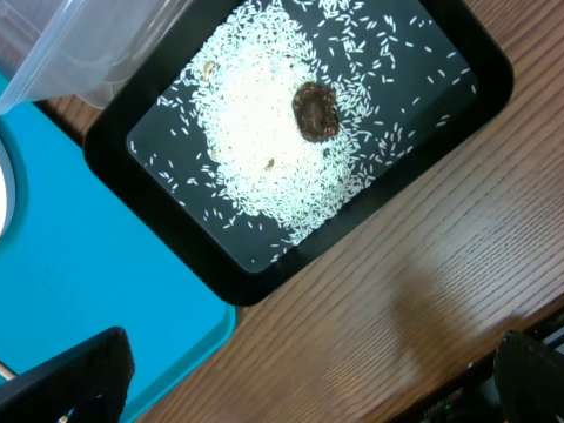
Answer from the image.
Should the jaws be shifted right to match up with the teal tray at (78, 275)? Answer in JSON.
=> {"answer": false}
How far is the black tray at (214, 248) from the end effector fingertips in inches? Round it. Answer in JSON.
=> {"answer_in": 10}
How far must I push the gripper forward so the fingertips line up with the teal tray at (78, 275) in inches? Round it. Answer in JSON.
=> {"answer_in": 9}
